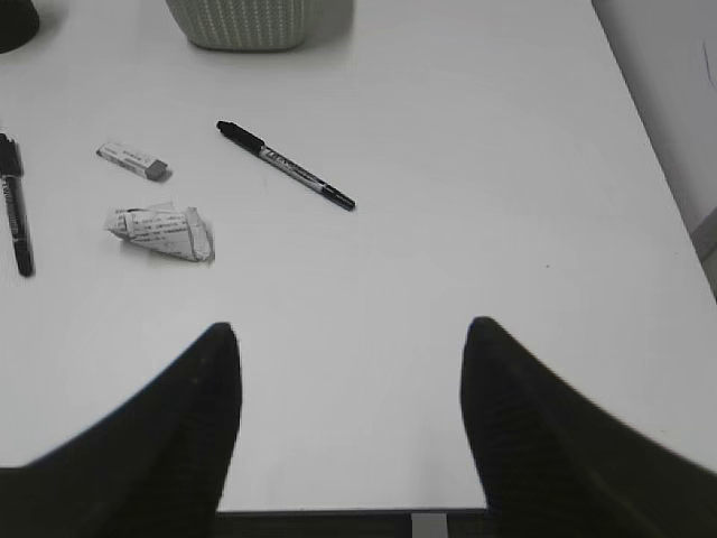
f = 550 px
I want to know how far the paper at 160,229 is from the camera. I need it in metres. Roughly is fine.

0.37 m

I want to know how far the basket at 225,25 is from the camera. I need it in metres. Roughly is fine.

0.48 m

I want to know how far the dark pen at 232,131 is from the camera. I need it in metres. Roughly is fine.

0.45 m

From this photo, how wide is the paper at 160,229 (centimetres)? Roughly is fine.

3 cm

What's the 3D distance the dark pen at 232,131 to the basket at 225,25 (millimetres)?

103 mm

